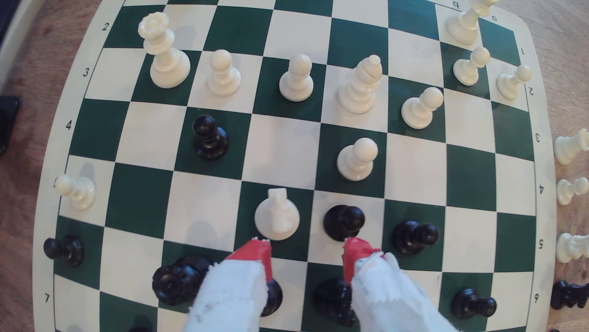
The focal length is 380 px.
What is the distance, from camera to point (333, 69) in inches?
8.28

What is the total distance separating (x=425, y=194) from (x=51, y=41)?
279 millimetres

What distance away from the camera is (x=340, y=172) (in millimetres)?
195

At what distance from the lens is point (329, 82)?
20.8 centimetres

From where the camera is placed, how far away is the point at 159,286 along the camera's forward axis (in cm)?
12.5

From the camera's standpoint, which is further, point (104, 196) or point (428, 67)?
point (428, 67)

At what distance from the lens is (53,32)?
0.20m

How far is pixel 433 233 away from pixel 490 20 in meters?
0.18

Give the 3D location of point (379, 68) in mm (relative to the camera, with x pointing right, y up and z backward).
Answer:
(33, 50, -170)

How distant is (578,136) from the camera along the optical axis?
19.4 cm

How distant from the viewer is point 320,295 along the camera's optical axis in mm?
176

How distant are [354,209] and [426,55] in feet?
0.40

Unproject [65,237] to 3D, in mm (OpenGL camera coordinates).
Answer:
(-135, -35, -164)

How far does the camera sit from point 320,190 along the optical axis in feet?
0.63

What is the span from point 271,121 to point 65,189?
0.12m

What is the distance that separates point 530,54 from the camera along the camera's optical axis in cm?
23.6

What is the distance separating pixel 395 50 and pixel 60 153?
217 mm

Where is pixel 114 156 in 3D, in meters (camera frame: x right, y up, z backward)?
(-0.108, 0.010, -0.185)

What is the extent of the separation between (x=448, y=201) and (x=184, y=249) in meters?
0.14

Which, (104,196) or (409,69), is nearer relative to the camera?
(104,196)
